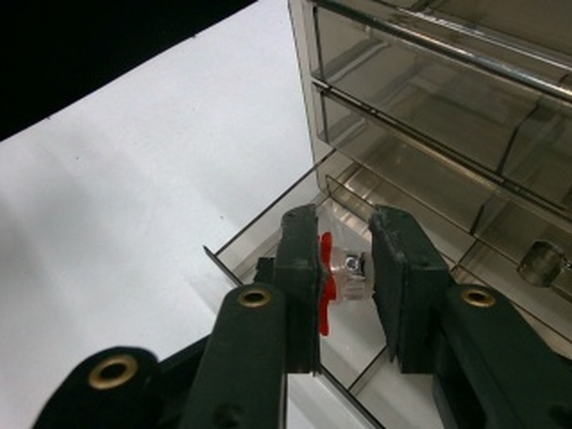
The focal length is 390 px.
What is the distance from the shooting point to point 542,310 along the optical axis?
0.14 metres

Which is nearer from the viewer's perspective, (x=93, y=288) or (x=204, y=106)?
(x=93, y=288)

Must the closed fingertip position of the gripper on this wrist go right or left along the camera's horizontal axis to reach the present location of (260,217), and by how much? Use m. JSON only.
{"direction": "left", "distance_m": 0.027}

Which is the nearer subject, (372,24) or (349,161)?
(372,24)

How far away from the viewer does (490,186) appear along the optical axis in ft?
0.37

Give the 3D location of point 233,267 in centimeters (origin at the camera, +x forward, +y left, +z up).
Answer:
(18.4, 2.4, -2.5)

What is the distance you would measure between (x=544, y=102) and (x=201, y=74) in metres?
0.25

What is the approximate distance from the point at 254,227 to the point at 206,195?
0.203 ft

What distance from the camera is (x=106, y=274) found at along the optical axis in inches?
7.91

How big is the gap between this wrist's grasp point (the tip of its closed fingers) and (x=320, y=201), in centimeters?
8.6

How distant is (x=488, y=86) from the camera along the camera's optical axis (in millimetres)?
94

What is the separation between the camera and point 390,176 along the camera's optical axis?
5.97 inches

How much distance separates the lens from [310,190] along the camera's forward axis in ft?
0.60

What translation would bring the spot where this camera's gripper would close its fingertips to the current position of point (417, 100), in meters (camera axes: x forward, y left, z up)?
(0.005, -0.024, 0.041)

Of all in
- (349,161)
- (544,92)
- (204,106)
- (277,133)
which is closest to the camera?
(544,92)

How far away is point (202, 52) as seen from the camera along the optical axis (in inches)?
12.01

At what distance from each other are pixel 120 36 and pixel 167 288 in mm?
278

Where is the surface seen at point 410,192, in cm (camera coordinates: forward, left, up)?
(14.8, -4.9, 0.9)

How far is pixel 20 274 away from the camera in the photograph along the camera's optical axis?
21.0cm

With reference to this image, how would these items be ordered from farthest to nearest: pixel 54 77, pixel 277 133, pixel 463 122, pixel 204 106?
pixel 54 77
pixel 204 106
pixel 277 133
pixel 463 122

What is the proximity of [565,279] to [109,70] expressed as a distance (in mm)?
368

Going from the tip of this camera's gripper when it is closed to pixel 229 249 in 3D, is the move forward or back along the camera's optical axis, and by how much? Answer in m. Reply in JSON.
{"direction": "forward", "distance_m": 0.054}

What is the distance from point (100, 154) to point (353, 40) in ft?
0.63

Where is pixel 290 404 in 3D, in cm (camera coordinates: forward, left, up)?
(15.0, -0.2, -7.3)

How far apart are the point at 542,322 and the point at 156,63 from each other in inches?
11.92

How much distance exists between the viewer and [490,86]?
9.4 centimetres
